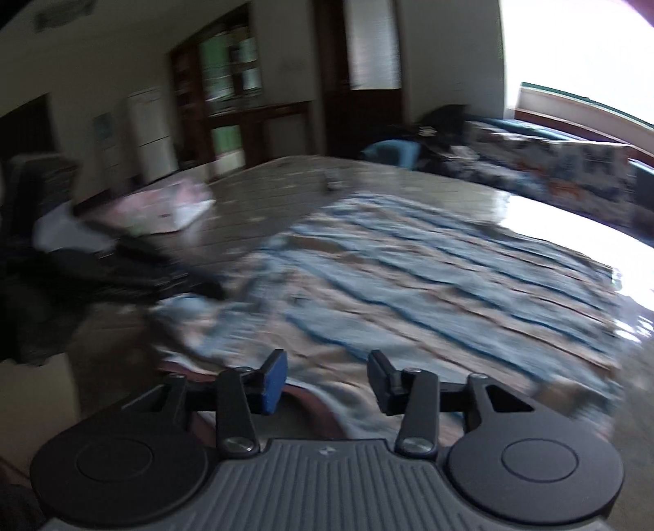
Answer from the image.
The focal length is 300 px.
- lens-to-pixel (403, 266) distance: 32 cm.
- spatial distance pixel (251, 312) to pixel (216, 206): 35 cm.
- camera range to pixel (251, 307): 28 cm.
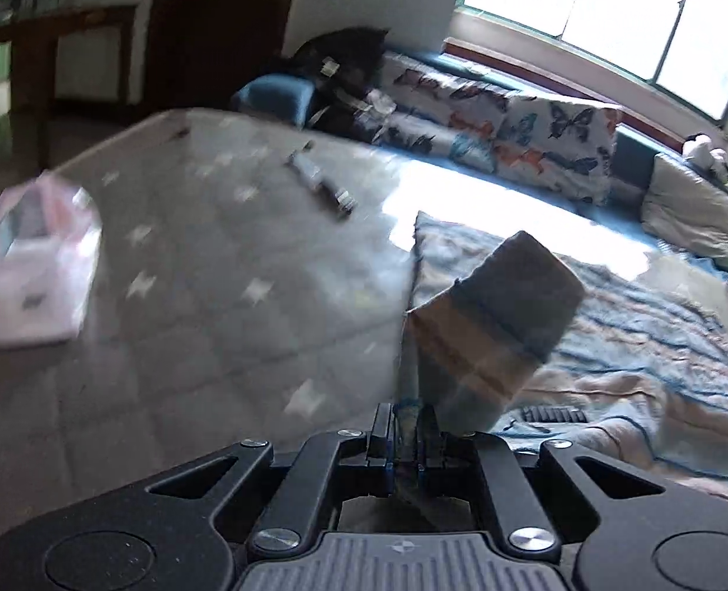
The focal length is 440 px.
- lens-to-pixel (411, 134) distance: 164 cm.
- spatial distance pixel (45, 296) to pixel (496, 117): 186 cm.
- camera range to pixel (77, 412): 20 cm.
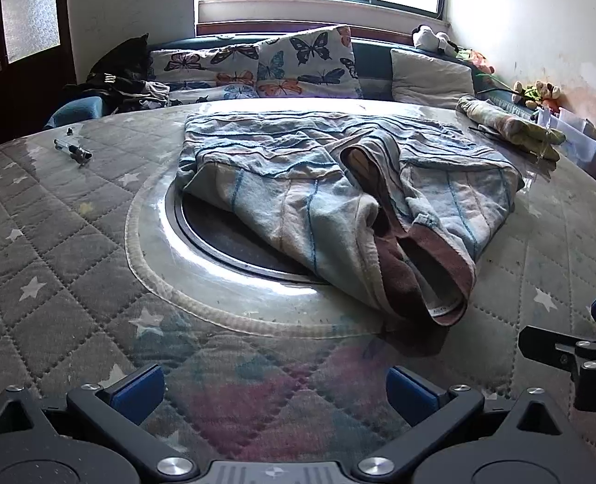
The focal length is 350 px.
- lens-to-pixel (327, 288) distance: 22 cm.
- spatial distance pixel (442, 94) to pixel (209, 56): 139 cm.
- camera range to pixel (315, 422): 14 cm.
